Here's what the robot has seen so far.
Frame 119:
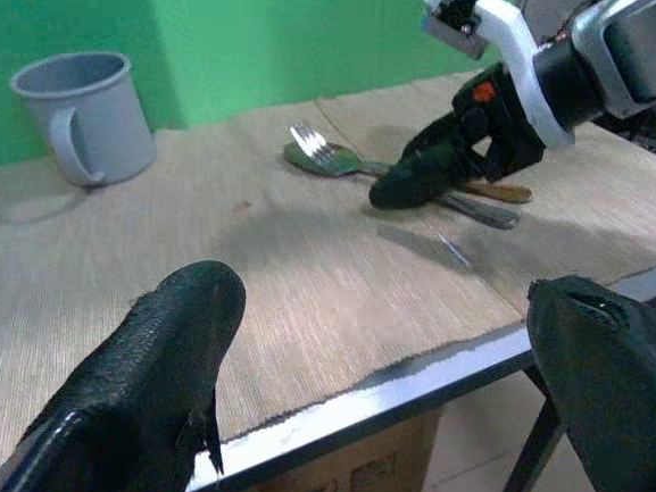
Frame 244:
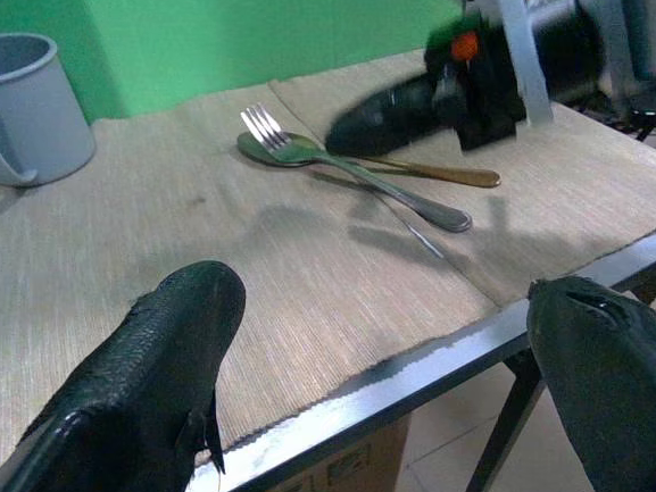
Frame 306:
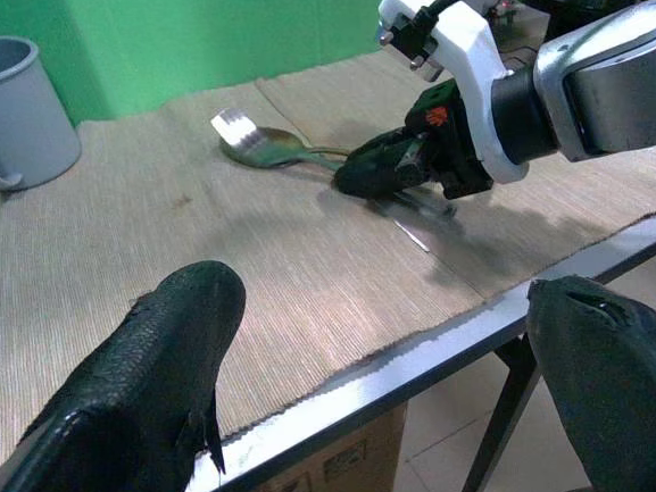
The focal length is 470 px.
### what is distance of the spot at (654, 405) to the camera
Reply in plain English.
Roughly 6.2 centimetres.

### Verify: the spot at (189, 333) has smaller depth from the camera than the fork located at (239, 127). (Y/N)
Y

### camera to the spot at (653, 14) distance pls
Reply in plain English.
That's 17.5 centimetres.

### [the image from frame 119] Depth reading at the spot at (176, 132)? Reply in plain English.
That's 44.5 centimetres.

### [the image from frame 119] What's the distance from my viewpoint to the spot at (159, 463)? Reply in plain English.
Roughly 6.5 centimetres.

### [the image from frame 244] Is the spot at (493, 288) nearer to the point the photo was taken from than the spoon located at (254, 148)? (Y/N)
Y

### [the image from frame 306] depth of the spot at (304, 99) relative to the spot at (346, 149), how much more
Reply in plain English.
That's about 6.8 centimetres.

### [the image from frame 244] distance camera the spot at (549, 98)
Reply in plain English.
Its depth is about 19.8 centimetres.

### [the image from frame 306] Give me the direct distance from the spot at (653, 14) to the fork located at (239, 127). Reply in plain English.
Looks like 26.0 centimetres.

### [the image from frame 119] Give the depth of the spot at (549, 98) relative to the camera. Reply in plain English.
Approximately 23.1 centimetres.

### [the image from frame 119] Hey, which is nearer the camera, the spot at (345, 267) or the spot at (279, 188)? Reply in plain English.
The spot at (345, 267) is closest.

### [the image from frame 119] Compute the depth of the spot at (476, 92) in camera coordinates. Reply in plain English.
It's roughly 25.8 centimetres from the lens.

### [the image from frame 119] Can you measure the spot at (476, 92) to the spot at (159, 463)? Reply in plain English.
It comes to 25.0 centimetres.

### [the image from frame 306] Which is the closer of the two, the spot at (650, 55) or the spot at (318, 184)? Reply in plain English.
That would be the spot at (650, 55).

